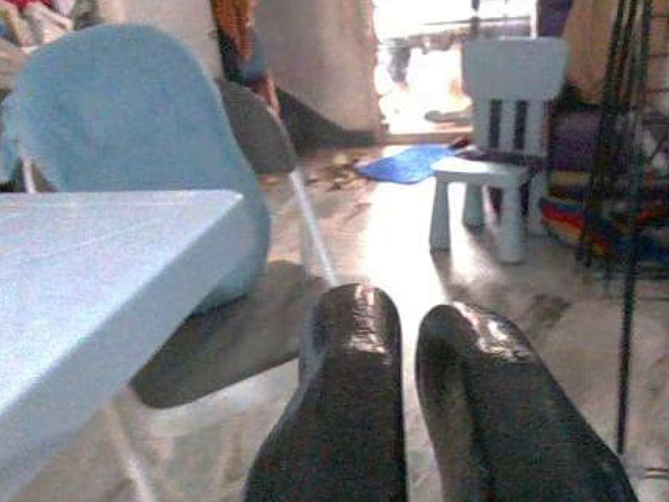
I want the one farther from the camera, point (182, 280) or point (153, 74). Point (153, 74).
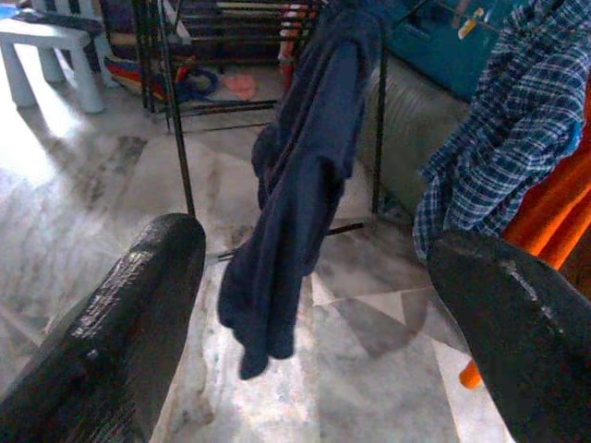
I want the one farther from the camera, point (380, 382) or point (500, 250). Point (380, 382).
